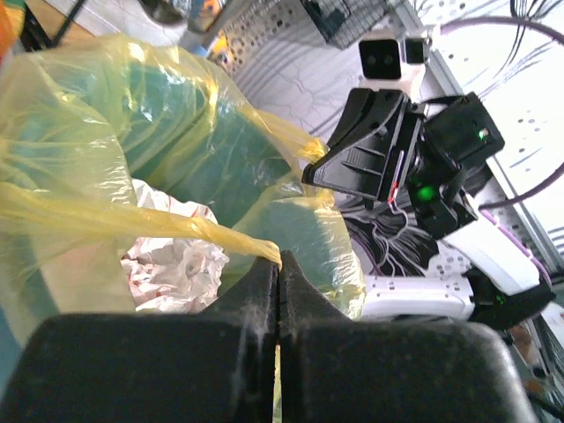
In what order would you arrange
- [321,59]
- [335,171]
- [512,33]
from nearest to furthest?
[335,171] → [512,33] → [321,59]

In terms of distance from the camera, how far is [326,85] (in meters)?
0.84

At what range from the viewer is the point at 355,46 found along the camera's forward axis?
0.78 metres

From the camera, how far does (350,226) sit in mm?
915

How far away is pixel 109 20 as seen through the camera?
534mm

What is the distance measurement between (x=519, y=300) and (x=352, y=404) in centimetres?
65.4

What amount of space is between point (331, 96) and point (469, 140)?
0.53 m

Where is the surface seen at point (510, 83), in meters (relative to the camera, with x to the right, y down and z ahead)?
(0.458, -0.268, 0.675)

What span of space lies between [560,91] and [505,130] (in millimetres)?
108

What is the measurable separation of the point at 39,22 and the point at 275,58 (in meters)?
0.53

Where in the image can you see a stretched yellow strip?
(176, 225)

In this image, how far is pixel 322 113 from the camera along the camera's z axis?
0.86 meters

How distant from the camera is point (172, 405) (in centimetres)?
2.9

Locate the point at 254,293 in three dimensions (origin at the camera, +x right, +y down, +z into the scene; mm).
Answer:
(-7, 20, 92)

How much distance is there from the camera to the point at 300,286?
0.10 metres

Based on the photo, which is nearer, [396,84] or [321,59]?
[396,84]

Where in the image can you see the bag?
(256, 167)

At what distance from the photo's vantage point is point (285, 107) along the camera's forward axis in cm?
89.7
